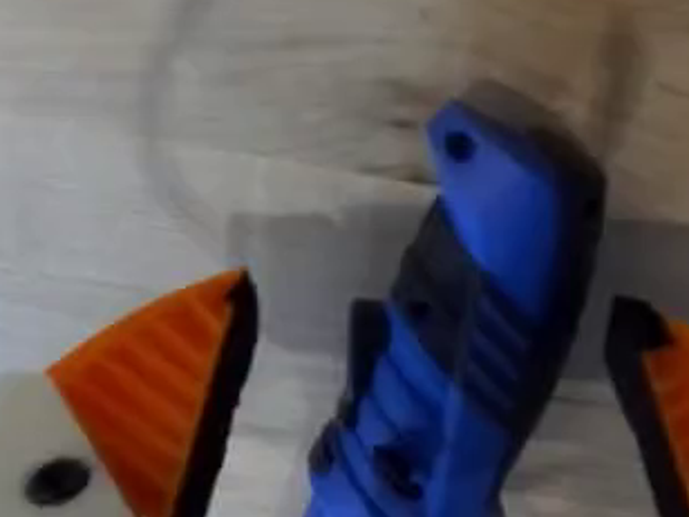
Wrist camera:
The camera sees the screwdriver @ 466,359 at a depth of 0.191 meters.
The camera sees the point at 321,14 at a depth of 0.206 meters.
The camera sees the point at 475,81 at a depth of 0.204 meters.
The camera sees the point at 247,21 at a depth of 0.211 meters.
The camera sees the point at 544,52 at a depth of 0.198 meters.
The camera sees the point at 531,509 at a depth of 0.248 meters.
